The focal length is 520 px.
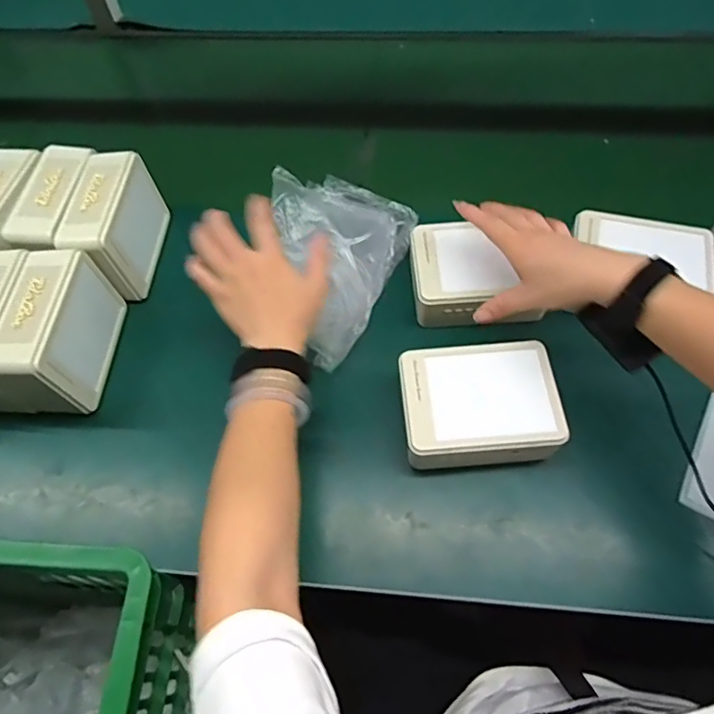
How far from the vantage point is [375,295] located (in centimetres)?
57.5

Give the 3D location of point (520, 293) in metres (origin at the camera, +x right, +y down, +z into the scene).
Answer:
(0.145, -0.056, 0.465)

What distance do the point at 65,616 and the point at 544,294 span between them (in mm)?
687

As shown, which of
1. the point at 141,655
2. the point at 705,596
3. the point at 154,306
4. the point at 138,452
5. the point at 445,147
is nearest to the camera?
the point at 141,655

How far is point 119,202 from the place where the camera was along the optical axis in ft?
1.786

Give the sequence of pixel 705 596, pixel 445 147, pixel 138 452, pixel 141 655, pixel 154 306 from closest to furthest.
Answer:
pixel 141 655, pixel 705 596, pixel 138 452, pixel 154 306, pixel 445 147

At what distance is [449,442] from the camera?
17.98 inches

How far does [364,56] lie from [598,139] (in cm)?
41.3

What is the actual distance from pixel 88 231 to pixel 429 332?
1.192 feet

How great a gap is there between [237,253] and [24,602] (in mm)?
592

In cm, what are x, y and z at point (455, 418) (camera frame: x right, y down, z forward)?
(8.8, 5.5, 46.7)

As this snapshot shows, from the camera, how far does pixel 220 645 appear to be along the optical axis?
11.28 inches

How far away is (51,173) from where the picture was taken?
22.27 inches

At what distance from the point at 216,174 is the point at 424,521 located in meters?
0.515

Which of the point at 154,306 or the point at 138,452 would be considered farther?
the point at 154,306

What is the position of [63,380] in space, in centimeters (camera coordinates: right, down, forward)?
(-27.2, 2.2, 48.7)

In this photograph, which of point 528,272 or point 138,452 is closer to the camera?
point 528,272

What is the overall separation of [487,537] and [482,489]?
42mm

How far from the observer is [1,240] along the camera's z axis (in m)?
0.539

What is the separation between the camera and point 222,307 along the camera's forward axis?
470 millimetres

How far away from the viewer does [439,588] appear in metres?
0.453

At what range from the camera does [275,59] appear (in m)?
0.955

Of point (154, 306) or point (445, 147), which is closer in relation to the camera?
point (154, 306)
